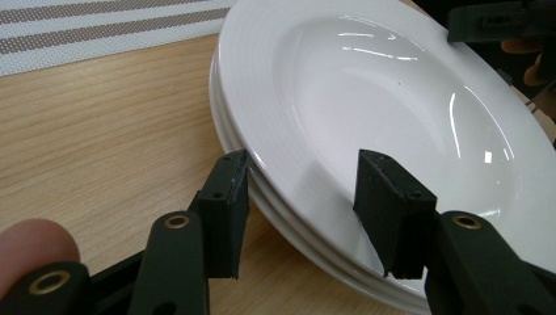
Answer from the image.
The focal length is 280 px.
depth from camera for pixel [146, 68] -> Roughly 171 millimetres.
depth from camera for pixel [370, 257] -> Roughly 89 millimetres.
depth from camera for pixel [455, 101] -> Roughly 197 millimetres.
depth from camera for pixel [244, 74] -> Roughly 115 millimetres.
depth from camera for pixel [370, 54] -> Roughly 199 millimetres.
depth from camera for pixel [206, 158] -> Roughly 153 millimetres.
